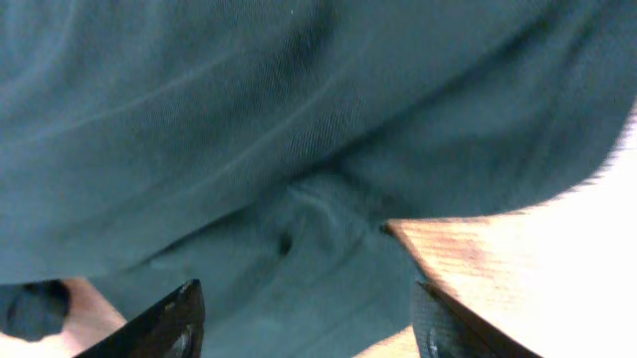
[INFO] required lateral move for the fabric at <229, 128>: Left.
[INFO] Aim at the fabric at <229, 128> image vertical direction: Up.
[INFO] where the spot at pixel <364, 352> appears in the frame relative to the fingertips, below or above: Below.
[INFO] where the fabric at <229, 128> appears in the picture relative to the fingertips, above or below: Above.
